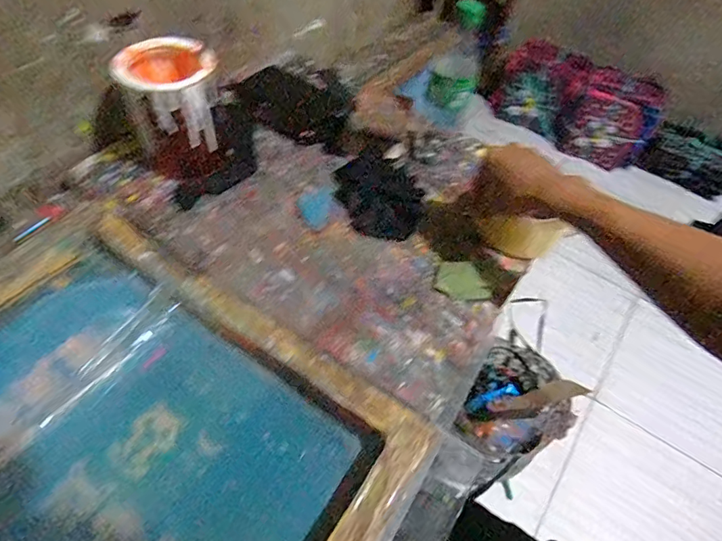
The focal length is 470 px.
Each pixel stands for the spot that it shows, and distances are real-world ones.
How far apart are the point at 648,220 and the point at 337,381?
30.2cm

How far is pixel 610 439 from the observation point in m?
1.061

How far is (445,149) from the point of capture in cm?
67.7

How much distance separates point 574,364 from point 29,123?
4.010 feet

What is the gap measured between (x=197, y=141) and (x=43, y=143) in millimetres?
188

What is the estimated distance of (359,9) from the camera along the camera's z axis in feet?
3.056

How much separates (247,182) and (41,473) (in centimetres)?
38.3

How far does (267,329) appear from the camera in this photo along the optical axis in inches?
17.85

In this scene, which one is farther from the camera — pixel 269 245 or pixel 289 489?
pixel 269 245

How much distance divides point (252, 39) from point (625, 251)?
623 mm

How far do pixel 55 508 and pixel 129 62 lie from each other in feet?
1.495

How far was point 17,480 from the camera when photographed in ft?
1.246

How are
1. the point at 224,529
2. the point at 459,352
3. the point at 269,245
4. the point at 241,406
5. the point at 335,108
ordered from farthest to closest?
the point at 335,108 > the point at 269,245 > the point at 459,352 > the point at 241,406 > the point at 224,529

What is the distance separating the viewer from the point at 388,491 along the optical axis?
0.374 metres

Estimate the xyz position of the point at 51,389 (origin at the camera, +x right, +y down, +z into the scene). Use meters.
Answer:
(-0.285, 0.109, 0.435)

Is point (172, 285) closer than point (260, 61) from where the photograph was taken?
Yes

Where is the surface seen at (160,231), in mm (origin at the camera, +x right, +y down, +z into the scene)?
(-232, -45, 546)

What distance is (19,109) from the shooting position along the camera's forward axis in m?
0.538

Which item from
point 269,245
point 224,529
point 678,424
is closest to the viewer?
point 224,529

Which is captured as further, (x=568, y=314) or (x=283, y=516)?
(x=568, y=314)

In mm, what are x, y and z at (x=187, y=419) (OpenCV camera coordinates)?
(-160, 137, 434)

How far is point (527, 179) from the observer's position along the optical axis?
446 millimetres

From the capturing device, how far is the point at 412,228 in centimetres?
58.9
